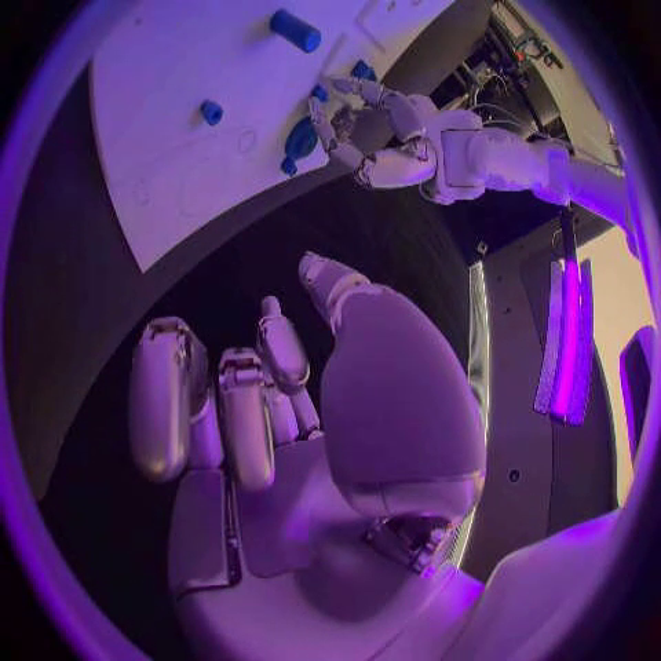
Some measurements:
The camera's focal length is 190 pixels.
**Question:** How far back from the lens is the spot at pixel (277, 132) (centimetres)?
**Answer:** 17.4

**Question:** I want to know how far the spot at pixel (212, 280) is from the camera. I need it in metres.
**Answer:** 0.278

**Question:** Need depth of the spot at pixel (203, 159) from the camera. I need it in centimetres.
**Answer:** 12.3

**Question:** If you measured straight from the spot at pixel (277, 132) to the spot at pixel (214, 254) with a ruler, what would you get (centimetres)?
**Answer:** 19.0

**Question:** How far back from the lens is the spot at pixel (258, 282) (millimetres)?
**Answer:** 342

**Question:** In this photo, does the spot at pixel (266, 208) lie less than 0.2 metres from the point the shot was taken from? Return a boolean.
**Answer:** False

